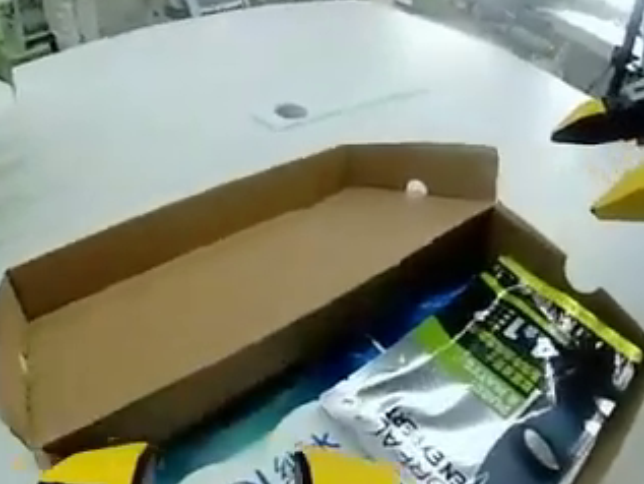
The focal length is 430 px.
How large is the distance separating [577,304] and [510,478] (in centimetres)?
12.2

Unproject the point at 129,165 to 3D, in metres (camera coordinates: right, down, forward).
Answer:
(-0.204, -0.084, 0.421)

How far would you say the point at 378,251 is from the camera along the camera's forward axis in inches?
9.41

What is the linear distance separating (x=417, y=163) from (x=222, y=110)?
0.300m

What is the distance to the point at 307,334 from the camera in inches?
7.91

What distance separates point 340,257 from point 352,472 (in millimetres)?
159

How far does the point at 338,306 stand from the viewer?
204mm

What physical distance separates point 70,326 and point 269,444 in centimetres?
14.2

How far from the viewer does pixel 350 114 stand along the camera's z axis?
53.5 centimetres

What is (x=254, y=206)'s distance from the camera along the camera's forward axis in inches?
13.26

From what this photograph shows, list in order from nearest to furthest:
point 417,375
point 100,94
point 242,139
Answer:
1. point 417,375
2. point 242,139
3. point 100,94

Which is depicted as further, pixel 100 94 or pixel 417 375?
pixel 100 94

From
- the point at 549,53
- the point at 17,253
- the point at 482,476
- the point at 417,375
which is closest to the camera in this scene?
the point at 482,476

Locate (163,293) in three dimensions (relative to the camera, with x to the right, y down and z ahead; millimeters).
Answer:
(-98, 33, 251)

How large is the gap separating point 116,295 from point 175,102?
1.208ft

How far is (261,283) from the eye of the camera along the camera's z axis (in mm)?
239

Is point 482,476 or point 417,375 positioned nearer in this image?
point 482,476

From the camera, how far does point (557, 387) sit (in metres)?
0.193

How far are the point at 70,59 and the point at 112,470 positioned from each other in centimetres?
87.6

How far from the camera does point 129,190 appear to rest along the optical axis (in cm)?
39.0

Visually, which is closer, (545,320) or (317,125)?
(545,320)

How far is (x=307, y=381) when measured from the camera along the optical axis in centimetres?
21.6

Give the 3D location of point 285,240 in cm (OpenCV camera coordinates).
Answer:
(-2.5, -0.1, 29.7)
